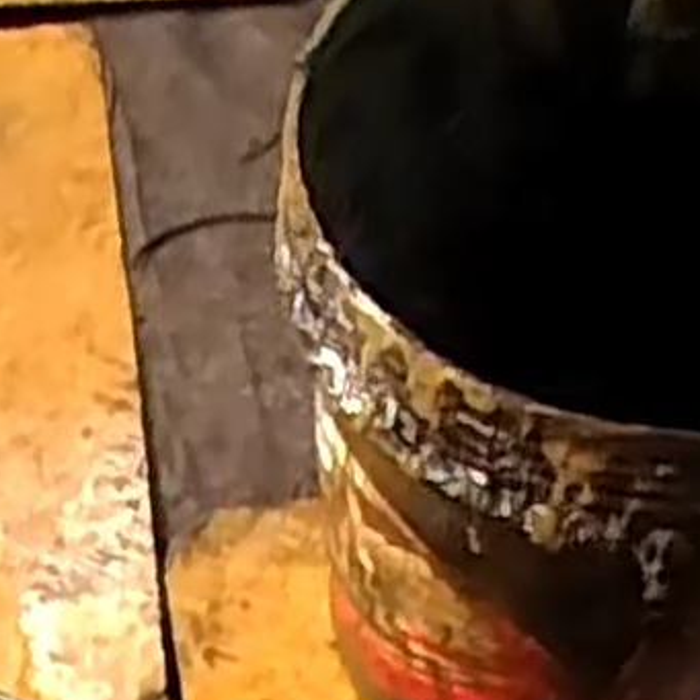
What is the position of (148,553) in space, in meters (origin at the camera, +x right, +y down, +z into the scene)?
(-0.107, 0.109, 0.869)

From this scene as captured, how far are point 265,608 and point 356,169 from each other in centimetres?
26.8

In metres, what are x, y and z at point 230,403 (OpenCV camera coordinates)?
(-0.068, 0.031, 0.930)

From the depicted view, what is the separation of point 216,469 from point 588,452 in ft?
1.304

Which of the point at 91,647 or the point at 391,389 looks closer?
the point at 391,389

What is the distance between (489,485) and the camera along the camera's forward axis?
1.869 ft

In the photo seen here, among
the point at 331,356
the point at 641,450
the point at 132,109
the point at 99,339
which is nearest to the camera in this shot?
the point at 641,450

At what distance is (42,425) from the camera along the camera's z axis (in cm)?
92.0

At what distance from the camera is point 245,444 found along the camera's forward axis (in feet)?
2.987

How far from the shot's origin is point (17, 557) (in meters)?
0.880

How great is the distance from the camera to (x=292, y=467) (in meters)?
0.904

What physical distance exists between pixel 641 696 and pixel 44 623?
0.339 meters

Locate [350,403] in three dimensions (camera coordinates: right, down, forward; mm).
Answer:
(0, 20, 604)

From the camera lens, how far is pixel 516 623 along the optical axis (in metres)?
0.654

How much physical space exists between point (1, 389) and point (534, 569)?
1.412 feet

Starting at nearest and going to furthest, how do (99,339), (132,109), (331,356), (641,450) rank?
(641,450) → (331,356) → (99,339) → (132,109)

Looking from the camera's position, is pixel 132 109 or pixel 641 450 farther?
pixel 132 109

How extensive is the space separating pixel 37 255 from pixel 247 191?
137mm

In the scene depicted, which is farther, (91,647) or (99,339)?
(99,339)

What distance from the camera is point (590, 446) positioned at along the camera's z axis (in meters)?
0.534

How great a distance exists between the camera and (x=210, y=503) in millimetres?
890

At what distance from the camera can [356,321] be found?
568 mm

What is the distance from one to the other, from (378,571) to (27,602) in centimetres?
25.4
